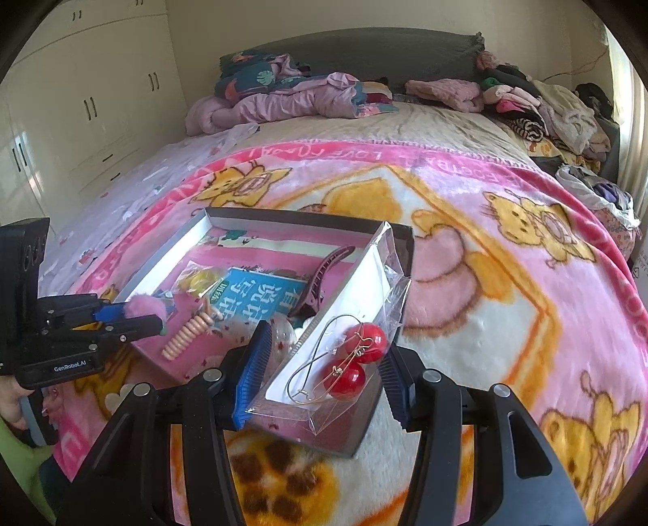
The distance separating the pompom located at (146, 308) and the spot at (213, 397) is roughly 14.6 centimeters.
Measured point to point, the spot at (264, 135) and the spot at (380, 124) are 46.2 centimeters apart.
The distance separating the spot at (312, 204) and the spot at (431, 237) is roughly 18.4 centimeters.
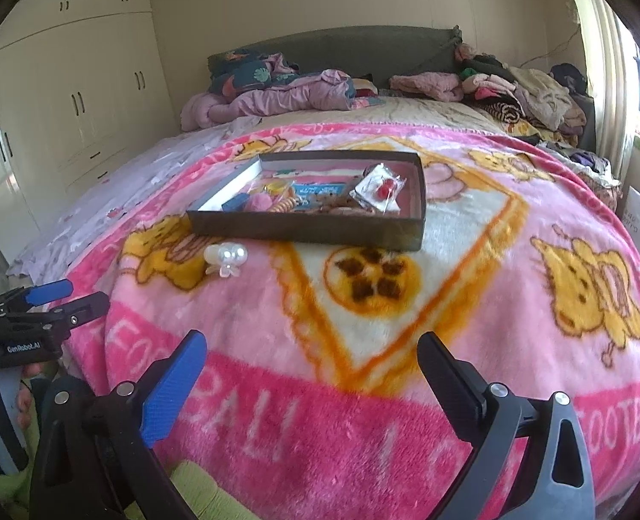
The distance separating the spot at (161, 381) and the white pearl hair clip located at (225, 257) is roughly 19.2 centimeters.
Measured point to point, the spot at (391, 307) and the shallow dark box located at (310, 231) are 12.1 centimeters apart.
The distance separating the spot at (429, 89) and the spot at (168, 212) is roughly 159.9 centimeters.
